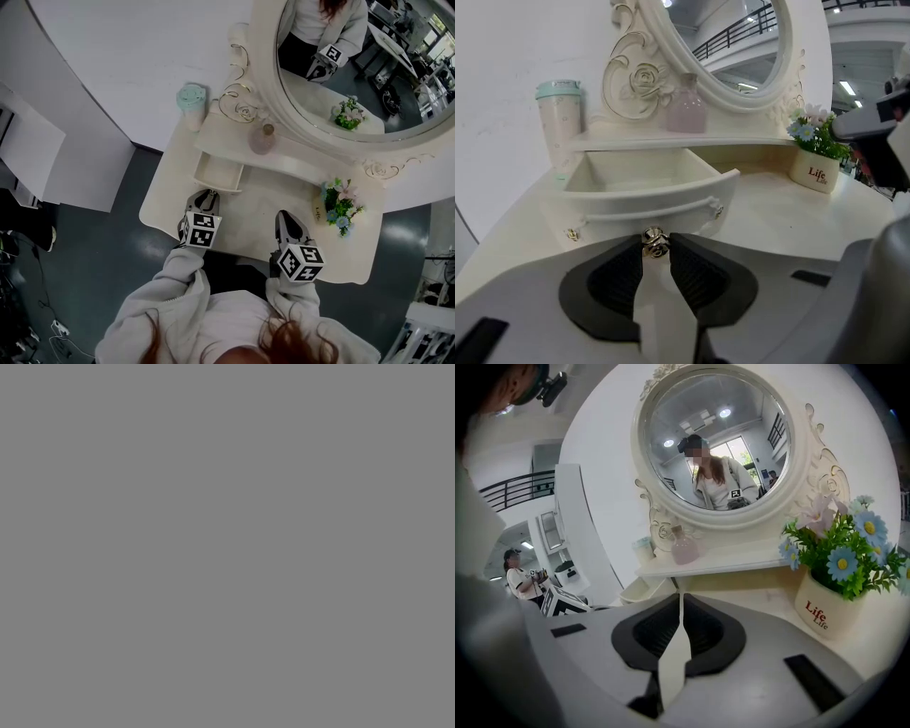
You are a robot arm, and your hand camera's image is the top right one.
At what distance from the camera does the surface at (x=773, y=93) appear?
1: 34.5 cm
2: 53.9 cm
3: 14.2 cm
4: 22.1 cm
1

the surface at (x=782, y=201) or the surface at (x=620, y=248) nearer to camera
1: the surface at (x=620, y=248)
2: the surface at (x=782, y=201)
1

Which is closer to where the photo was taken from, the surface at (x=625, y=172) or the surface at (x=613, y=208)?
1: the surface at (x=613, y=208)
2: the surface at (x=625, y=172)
1

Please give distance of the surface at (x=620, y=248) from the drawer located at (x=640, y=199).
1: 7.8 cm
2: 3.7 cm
2

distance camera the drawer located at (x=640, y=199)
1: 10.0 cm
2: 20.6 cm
1

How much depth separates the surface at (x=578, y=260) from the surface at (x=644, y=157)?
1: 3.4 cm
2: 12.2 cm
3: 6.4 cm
2

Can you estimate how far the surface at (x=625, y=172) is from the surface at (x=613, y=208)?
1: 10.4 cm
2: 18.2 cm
1

